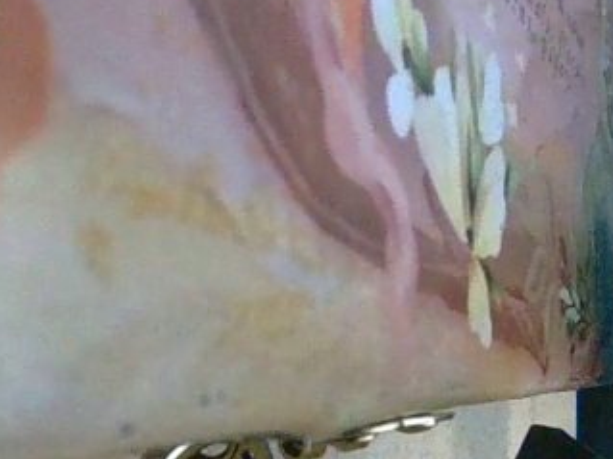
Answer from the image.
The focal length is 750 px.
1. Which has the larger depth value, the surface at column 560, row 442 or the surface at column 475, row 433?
The surface at column 475, row 433
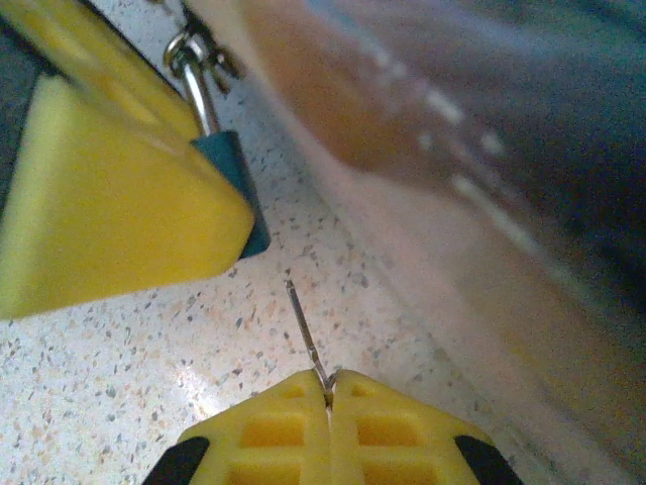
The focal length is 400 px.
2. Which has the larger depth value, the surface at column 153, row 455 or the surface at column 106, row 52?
The surface at column 153, row 455
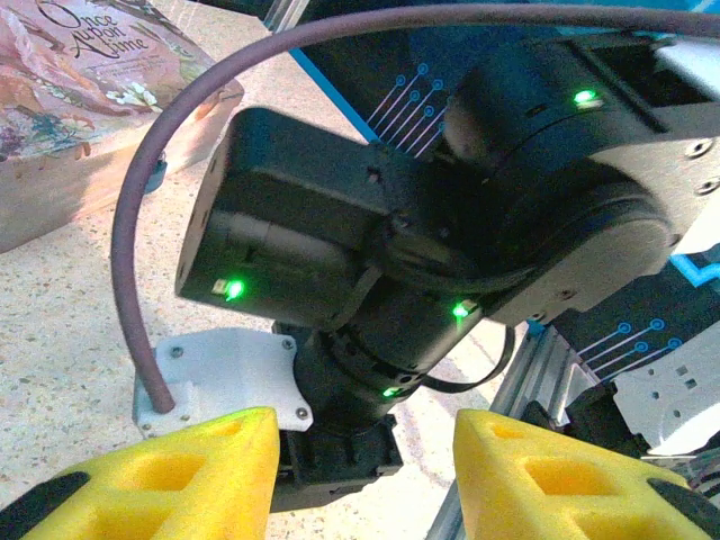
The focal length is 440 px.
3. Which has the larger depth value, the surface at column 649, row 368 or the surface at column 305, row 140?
The surface at column 649, row 368
